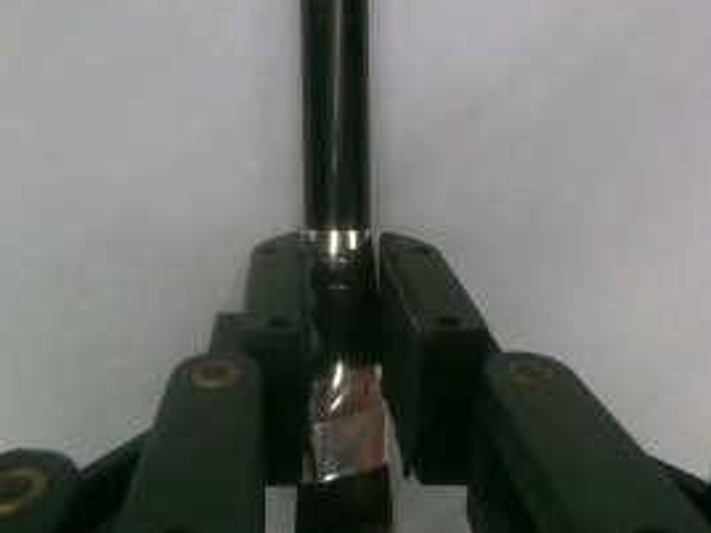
pixel (354,141) range from camera:
0.084 m
more distant: pixel (632,393) or pixel (372,361):
pixel (632,393)
closer to viewer pixel (277,409) vs pixel (3,311):
pixel (277,409)
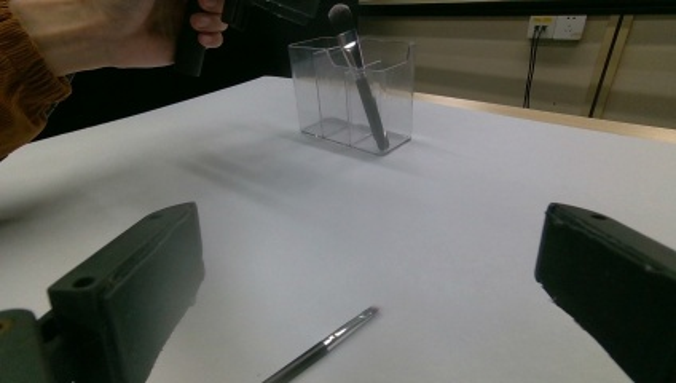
pixel (243,300) range from camera:
0.205 m
more distant: pixel (520,31) or pixel (203,31):
pixel (520,31)
closer to viewer pixel (341,276) vs pixel (290,104):
pixel (341,276)
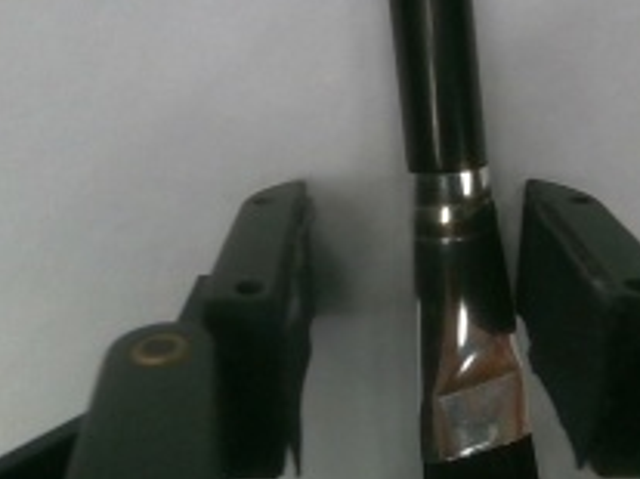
pixel (638,29) range from camera:
0.097 m
more distant: pixel (100,251) or pixel (258,437):
pixel (100,251)
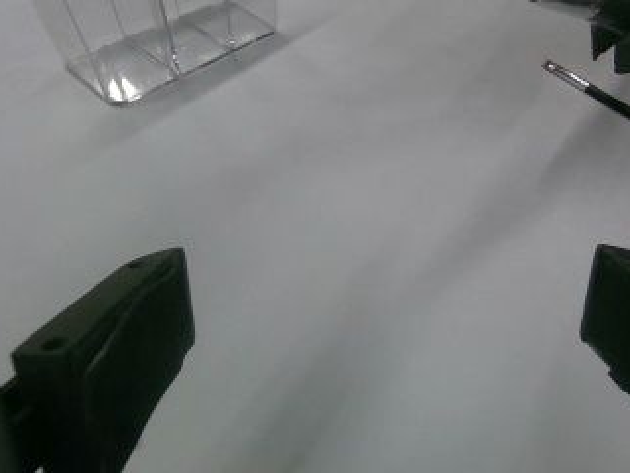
pixel (583,60) range from camera:
0.299 m
more distant: pixel (410,245) or pixel (575,385):
pixel (410,245)
